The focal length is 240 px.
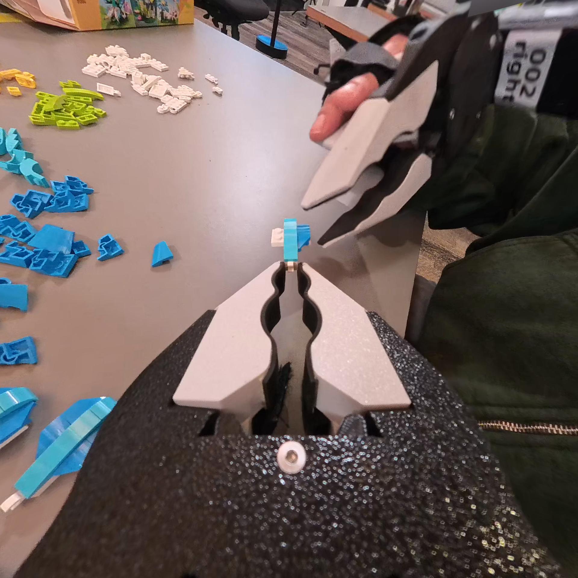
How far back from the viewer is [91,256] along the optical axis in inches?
6.53

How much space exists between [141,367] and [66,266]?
0.081 m

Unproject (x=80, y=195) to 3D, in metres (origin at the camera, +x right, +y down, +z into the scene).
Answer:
(-0.160, -0.072, 0.186)

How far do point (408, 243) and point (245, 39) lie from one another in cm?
385.5

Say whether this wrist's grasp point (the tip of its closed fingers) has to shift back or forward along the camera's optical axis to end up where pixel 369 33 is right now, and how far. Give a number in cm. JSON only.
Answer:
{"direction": "forward", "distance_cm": 110.7}

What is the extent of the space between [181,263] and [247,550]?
0.173 meters

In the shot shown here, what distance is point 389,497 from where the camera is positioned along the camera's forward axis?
44mm

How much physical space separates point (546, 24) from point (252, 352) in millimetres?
226

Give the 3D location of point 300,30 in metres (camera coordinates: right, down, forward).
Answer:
(0.187, -4.175, 3.918)

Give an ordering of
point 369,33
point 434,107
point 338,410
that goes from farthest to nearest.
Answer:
point 369,33 → point 434,107 → point 338,410

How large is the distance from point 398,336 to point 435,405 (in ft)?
0.082

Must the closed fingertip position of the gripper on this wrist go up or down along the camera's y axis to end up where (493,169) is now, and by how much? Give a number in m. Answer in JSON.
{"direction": "up", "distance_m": 0.117}

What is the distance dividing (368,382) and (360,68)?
0.554 ft

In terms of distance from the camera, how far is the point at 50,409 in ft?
0.386

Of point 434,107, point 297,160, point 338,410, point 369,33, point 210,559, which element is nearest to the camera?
point 210,559

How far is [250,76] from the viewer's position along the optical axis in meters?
0.424

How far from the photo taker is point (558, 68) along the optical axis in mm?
132

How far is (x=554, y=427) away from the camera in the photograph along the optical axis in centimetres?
15.2

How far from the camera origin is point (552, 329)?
0.166 metres

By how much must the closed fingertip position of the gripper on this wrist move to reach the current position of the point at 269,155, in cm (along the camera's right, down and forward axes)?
(-2.4, -15.0, 14.9)

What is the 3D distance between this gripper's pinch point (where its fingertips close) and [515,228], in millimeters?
256

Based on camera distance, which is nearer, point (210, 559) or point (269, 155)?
point (210, 559)

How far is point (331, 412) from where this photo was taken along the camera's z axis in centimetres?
7.1

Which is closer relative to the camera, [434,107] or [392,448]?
[392,448]

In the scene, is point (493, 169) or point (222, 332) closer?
point (222, 332)

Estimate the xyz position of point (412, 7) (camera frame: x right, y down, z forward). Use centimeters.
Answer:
(106.2, -241.3, 208.0)

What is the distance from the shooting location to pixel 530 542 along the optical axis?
0.139 ft
